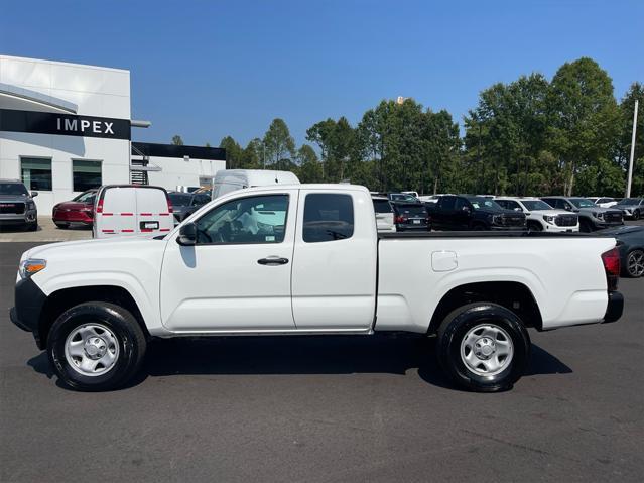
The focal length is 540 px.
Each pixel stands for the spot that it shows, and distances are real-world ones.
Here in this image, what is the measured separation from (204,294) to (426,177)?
57.9m

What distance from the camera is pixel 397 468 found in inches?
142

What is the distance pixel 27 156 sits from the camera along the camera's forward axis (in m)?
25.8

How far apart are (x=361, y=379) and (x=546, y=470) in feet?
6.81

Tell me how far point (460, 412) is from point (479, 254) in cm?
143

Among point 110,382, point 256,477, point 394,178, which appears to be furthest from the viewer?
point 394,178

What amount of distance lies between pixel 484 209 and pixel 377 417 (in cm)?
1894

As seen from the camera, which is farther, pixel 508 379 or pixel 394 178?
pixel 394 178

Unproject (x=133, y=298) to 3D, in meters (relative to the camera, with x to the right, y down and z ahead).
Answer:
(-1.74, 0.53, 4.97)

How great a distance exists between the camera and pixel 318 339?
681 cm

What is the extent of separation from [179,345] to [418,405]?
315cm

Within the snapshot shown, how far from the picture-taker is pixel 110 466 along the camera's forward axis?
11.8ft

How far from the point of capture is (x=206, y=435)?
4.07 metres

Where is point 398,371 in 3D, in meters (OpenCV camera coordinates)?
(0.80, 1.35, 5.60)

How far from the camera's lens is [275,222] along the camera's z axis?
511 cm

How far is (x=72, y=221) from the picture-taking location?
21400mm

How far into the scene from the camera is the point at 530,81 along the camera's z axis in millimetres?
46795

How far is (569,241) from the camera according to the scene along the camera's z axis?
16.7 feet

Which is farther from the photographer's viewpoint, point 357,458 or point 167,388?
point 167,388

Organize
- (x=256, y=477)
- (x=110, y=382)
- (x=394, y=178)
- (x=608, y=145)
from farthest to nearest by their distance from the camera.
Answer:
(x=394, y=178) > (x=608, y=145) > (x=110, y=382) > (x=256, y=477)

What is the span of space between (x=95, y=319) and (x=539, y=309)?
4.11 meters

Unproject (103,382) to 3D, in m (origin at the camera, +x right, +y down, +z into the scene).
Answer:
(-2.00, 1.29, 4.92)

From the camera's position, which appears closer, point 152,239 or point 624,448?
point 624,448
